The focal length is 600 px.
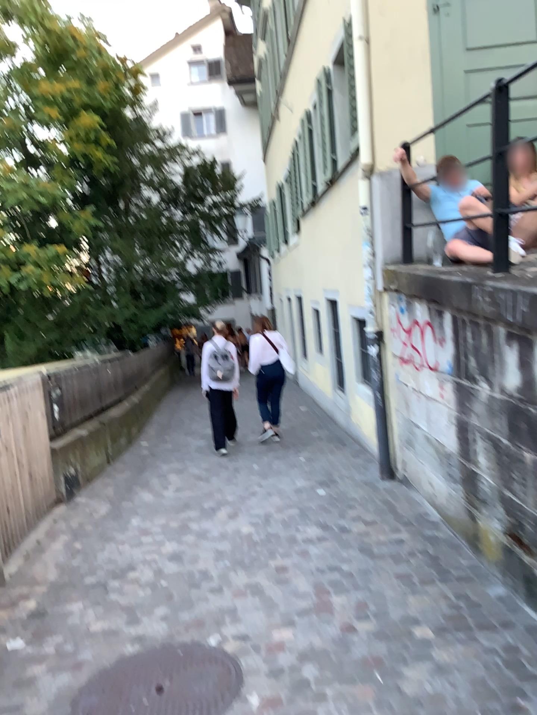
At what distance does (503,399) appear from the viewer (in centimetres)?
292

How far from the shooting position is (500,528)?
121 inches

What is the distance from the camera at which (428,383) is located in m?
4.13

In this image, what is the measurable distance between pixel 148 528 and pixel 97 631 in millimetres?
1590

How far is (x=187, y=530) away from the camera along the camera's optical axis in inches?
180

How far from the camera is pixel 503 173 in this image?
10.1ft

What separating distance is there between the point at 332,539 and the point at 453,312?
1738 millimetres

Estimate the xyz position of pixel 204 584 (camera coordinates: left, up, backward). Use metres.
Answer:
(0.38, -1.40, -3.57)

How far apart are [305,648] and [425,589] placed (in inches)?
31.2

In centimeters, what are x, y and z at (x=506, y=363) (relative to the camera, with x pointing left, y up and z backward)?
(-114, -6, -285)

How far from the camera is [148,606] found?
3.36 metres

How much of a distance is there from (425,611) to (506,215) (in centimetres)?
203

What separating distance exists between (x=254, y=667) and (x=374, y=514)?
2.01 m

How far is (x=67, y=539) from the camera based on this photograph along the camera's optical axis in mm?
4637

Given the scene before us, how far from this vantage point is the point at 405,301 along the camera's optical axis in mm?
4508

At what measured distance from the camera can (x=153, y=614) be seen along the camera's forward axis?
325cm

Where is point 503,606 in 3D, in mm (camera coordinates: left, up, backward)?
(-1152, -1253, -2904)
